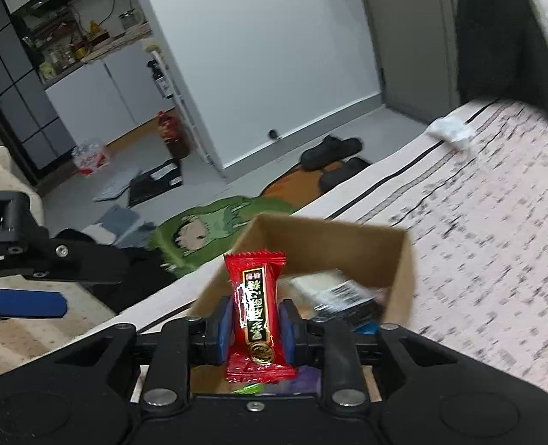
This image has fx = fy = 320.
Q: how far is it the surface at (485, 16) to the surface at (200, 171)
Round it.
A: 5 feet
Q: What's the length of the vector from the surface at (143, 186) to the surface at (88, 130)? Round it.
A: 3 feet
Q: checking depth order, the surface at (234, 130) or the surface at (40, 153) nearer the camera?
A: the surface at (234, 130)
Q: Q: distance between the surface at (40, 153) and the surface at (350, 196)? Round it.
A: 10 feet
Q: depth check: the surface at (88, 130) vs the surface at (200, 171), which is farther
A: the surface at (88, 130)
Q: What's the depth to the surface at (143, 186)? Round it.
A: 5 feet
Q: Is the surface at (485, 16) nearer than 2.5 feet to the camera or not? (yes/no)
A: yes
